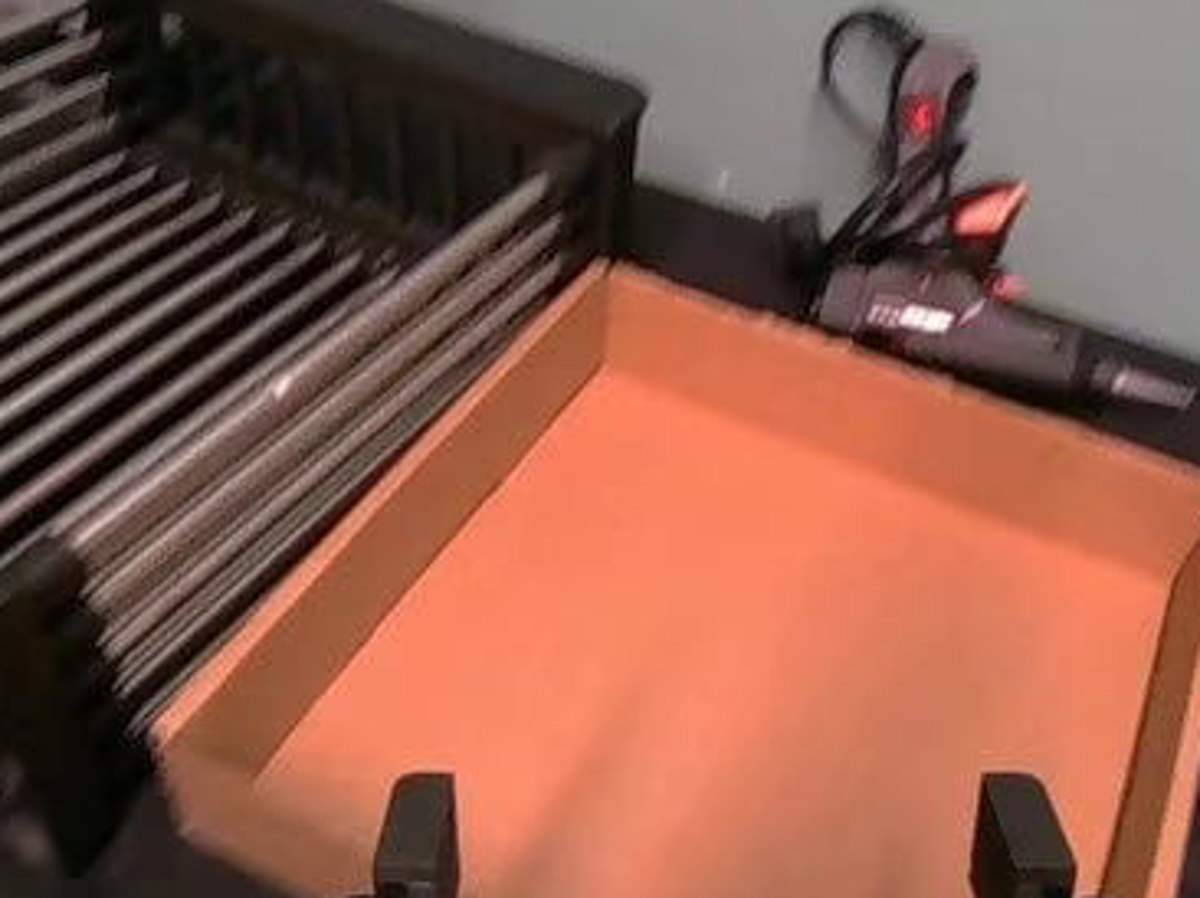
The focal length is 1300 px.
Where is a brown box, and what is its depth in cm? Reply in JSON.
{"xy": [719, 588], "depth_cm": 36.0}
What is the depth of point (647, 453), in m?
0.399
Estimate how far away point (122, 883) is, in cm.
28.3
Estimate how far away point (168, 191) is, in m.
0.466
